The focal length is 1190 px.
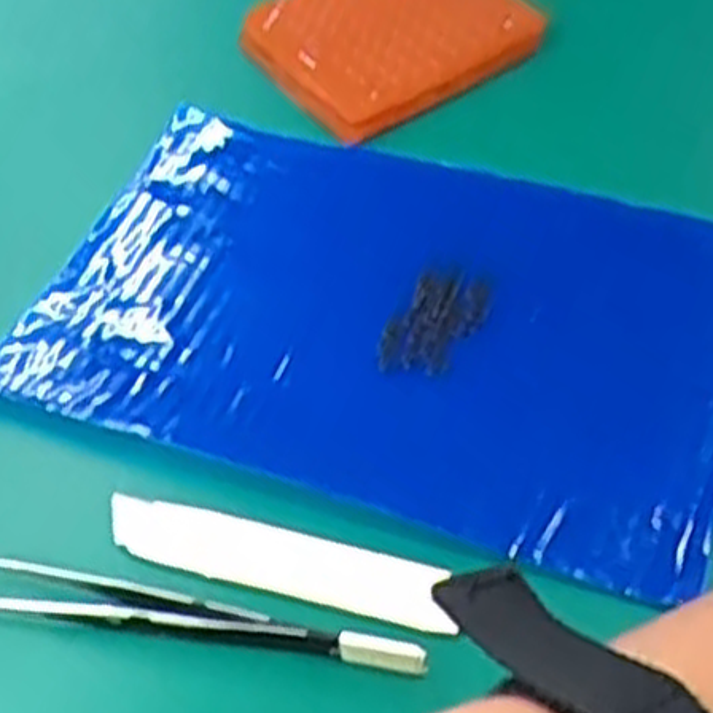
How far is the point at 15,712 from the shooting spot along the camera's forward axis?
0.29 metres

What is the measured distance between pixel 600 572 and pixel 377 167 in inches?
6.90

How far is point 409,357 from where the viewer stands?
366 millimetres

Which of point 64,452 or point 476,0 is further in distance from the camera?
point 476,0

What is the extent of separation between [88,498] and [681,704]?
0.19 m

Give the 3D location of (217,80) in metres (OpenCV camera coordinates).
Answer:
(-0.077, -0.151, 0.671)

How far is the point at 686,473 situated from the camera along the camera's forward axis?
1.092 ft

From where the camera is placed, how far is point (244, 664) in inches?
11.99

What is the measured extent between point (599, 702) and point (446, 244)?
216 millimetres

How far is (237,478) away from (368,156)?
0.473 ft

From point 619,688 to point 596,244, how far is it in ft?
0.68

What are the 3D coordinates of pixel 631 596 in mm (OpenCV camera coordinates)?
(70, 61, 303)

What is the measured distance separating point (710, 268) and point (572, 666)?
20.3 cm

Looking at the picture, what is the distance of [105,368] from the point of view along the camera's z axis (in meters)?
0.37

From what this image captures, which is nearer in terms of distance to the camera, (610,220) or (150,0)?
(610,220)

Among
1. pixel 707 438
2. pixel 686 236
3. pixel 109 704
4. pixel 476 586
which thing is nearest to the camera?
pixel 476 586

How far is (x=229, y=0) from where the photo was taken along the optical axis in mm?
626

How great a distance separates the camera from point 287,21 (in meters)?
0.47

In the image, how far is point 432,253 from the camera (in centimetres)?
38.7

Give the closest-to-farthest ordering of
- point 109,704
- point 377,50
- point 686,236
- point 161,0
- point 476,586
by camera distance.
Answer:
point 476,586, point 109,704, point 686,236, point 377,50, point 161,0

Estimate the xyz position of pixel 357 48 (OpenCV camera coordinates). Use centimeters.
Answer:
(0.0, -11.6, 46.1)

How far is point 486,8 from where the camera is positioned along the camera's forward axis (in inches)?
18.26

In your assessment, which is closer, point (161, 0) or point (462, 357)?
point (462, 357)
